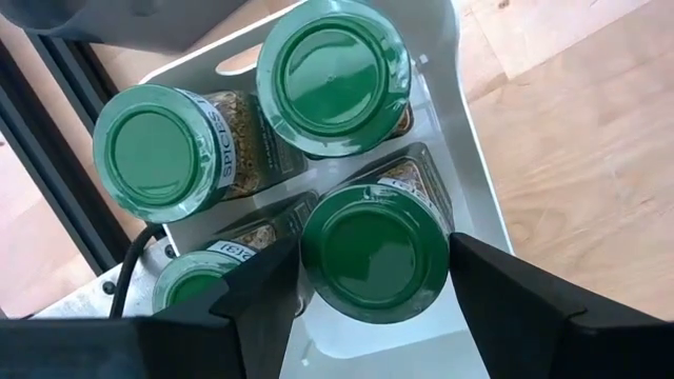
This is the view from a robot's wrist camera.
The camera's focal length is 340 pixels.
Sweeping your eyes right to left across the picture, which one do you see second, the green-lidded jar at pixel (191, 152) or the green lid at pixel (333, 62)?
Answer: the green-lidded jar
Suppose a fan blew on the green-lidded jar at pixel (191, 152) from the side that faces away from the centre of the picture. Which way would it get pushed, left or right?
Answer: right
